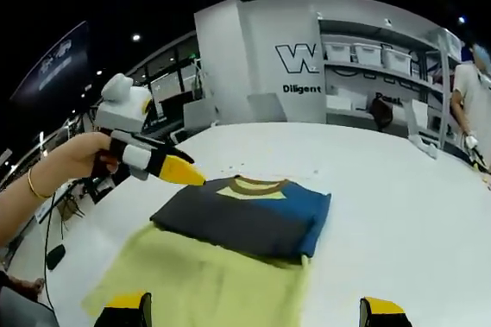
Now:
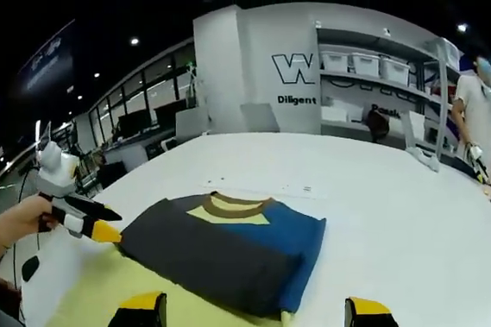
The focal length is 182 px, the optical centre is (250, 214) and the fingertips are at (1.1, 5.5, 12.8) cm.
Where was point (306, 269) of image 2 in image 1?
[317, 228]
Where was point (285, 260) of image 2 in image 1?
[301, 222]
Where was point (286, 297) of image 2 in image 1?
[304, 245]
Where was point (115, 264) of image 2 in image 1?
[153, 238]
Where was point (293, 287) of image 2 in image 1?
[308, 239]
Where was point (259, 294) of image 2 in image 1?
[283, 245]
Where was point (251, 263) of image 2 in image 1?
[275, 225]
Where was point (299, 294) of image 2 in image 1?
[314, 243]
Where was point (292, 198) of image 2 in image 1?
[303, 179]
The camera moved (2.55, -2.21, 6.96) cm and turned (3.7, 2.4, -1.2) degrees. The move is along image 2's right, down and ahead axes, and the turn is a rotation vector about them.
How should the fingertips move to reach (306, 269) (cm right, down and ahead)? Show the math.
In image 1: (317, 228)
Lens distortion: too large to triangulate
Depth ~ 18.4 cm
Right of the camera ~ 6.1 cm
Down from the camera ~ 5.9 cm
Offset = (right, down, depth) - fingertips = (6.1, 5.9, 18.4) - (1.1, 5.5, 12.8) = (5.0, 0.4, 5.6) cm
Is that point where the fingertips would close? no
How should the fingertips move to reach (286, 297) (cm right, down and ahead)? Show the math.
In image 1: (304, 245)
Lens distortion: too large to triangulate
Depth ~ 15.7 cm
Right of the camera ~ 3.3 cm
Down from the camera ~ 7.8 cm
Offset = (right, down, depth) - fingertips = (3.3, 7.8, 15.7) - (1.1, 5.5, 12.8) = (2.2, 2.3, 2.9) cm
Is that point where the fingertips would close? no
